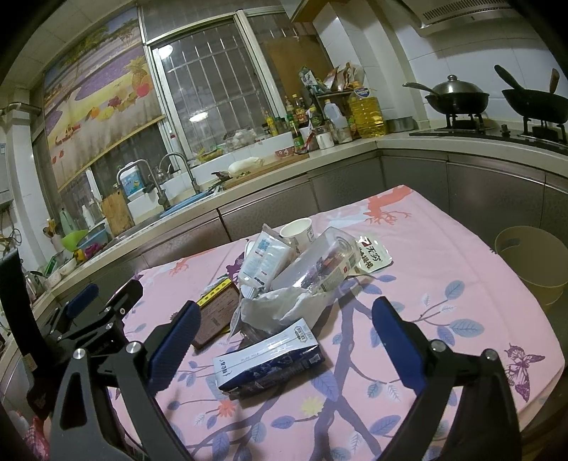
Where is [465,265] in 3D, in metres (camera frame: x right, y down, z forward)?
(0.273, 0.034, 0.247)

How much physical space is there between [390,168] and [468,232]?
26.55 inches

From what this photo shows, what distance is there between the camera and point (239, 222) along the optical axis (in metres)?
0.834

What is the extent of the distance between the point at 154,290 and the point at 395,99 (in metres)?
1.560

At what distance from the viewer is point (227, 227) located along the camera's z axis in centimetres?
83.0

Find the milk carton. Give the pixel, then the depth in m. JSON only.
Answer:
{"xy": [269, 362], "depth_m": 0.205}

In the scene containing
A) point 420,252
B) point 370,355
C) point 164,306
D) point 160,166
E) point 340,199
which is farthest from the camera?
point 160,166

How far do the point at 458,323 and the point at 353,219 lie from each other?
14.06 inches

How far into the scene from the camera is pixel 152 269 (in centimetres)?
72.7

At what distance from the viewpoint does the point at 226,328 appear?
0.328m

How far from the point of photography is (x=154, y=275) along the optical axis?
26.14 inches

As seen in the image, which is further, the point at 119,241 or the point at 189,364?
the point at 119,241

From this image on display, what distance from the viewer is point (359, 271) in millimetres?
340

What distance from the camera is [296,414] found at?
18.2cm

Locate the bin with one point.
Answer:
(528, 259)

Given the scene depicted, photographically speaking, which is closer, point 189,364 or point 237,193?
point 189,364

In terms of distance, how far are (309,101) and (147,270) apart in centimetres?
128.9

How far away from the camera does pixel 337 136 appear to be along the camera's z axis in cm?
104.6

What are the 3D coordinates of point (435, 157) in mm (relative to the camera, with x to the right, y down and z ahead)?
(528, -302, 596)
